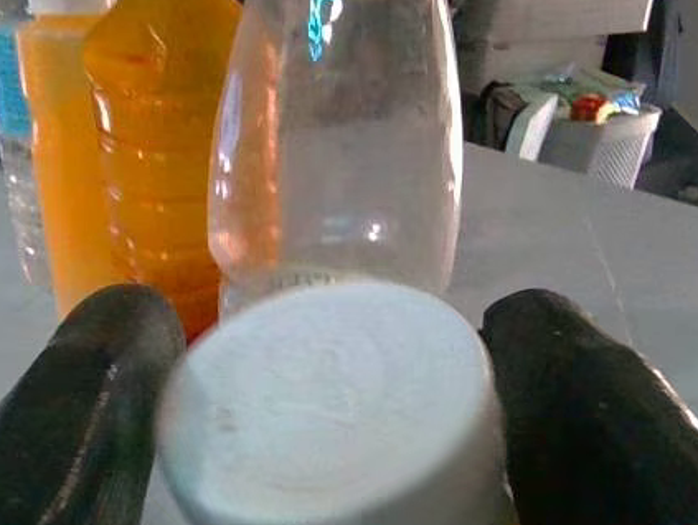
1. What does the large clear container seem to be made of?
Clear plastic
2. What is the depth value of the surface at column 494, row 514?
Depth: 77 millimetres.
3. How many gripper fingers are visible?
There are two gripper fingers visible.
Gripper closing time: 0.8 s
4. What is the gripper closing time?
The gripper closing time is 0.8 s.
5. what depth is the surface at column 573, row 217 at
555 millimetres or so.
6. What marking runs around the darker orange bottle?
Horizontal ridges
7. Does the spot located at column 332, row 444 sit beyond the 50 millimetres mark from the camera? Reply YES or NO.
YES.
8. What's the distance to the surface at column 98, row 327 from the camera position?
The camera is 79 millimetres from the surface at column 98, row 327.
